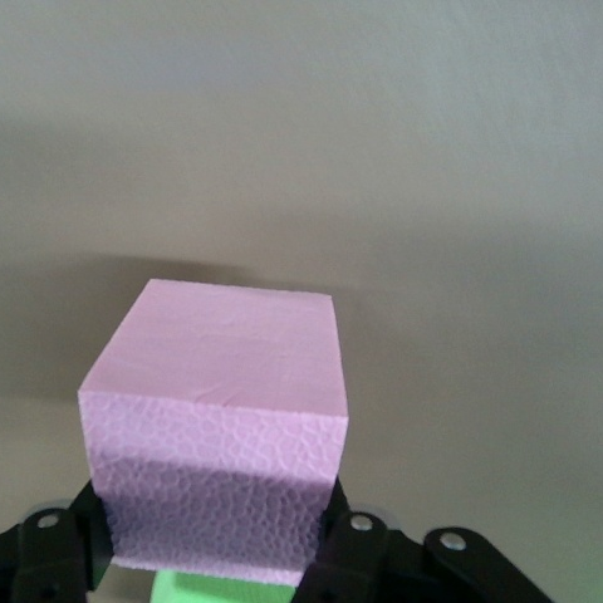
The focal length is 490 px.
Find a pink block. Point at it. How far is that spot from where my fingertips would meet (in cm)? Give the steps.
Where the fingertips would meet: pixel (219, 490), depth ≈ 16.4 cm
Pink block: pixel (214, 398), depth ≈ 10.7 cm
Ahead = object depth - fingertip depth = 10.7 - 16.4 = -5.7 cm
Right of the fingertips ≈ 0.2 cm
Down from the fingertips ≈ -4.2 cm
Distance = √(ahead² + right² + down²) = √((-5.7)² + 0.2² + (-4.2)²) = 7.1 cm
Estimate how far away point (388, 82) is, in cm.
18.3
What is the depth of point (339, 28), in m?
0.175
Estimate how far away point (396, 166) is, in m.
0.196
